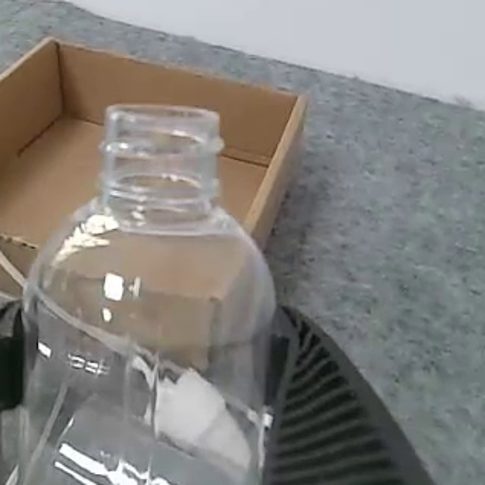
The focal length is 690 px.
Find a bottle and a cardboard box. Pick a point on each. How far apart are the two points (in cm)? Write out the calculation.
Bottle: at (151, 293), depth ≈ 11.5 cm
Cardboard box: at (19, 147), depth ≈ 38.6 cm
Difference across the image ≈ 8.7 cm
Depth difference = 38.6 - 11.5 = 27.1 cm
Total distance = √(difference across the image² + depth difference²) = √(8.7² + 27.1²) = 28.5 cm
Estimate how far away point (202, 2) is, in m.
0.498
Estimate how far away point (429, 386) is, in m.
0.280
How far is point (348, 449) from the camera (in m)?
0.089
